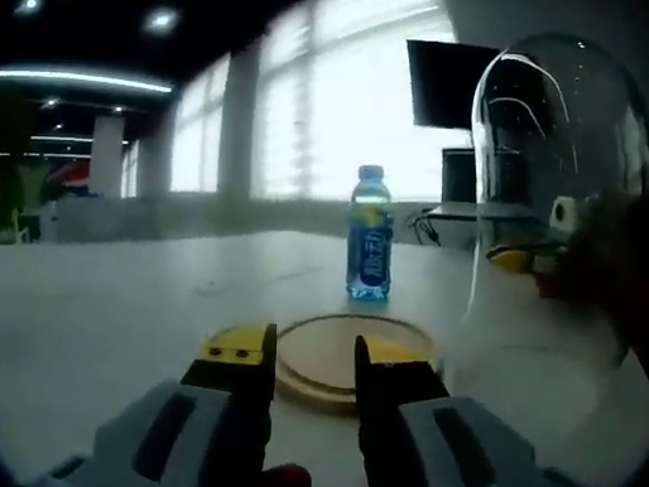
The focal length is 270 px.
Q: From this vantage point, how far off is the blue Mizone bottle located at (369, 235)? [millimetres] Tell me briefly.
A: That's 402 mm.
Q: How far does the dark monitor located at (450, 81) lie from the point of view of this shot? [millimetres] Tell me briefly.
A: About 804 mm.
Q: Could you check if the white table located at (104, 312) is closer to the camera than 120 mm? Yes or no?
A: no
Q: What's the difference between how far the surface at (388, 70) is and how far the surface at (479, 275) is from the camera? [millimetres] Tell me briefly.
A: Depth difference is 893 mm.
Q: Is distance camera to the surface at (130, 124) smaller than 2000 mm? Yes or no?
A: no
